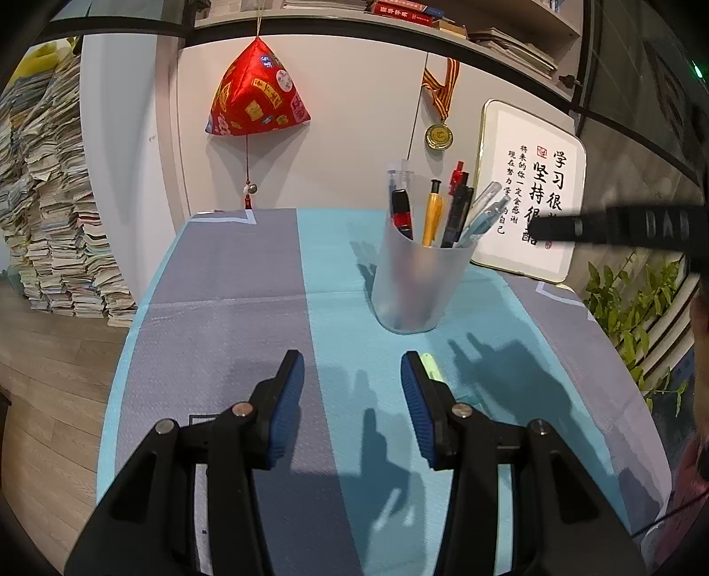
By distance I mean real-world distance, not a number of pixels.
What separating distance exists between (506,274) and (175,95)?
69.8 cm

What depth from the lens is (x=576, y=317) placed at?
0.29 meters

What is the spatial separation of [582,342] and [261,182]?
662mm

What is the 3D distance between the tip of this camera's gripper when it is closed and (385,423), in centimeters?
8.0

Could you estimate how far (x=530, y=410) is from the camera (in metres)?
0.19

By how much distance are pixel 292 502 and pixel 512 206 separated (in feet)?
1.31

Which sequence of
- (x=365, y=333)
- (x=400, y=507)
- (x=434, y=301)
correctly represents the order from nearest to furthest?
(x=400, y=507) < (x=434, y=301) < (x=365, y=333)

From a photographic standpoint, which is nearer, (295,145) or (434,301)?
(434,301)

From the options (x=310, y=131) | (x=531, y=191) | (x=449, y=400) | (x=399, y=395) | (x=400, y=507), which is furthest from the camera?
(x=310, y=131)

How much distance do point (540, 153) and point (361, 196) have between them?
1.373 ft

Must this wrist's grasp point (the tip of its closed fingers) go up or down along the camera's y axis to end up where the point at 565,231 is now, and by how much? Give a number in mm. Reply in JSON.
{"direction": "up", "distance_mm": 65}

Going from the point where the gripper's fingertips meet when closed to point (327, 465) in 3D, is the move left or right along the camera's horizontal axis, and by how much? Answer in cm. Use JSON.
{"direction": "left", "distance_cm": 1.8}

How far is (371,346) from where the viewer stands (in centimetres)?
22.8

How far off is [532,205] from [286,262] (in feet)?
1.10

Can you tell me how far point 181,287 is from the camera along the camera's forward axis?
24.3 centimetres

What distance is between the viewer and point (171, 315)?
0.21 m

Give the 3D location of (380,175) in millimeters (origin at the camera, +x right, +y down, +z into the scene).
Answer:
(57, -263, 590)

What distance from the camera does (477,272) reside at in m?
0.33

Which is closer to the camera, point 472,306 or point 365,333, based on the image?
point 365,333

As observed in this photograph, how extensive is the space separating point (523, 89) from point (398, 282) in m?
0.70

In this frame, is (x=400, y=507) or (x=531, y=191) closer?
(x=400, y=507)

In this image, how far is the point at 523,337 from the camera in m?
0.25

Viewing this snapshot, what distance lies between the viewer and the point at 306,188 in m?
0.58

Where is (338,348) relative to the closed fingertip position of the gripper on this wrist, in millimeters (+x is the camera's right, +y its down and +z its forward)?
(-14, 15, 91)

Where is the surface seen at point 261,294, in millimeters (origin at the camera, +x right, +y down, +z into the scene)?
(-92, 5, 253)

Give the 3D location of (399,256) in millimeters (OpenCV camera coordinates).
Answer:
(32, -24, 198)

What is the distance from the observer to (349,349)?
0.22 m
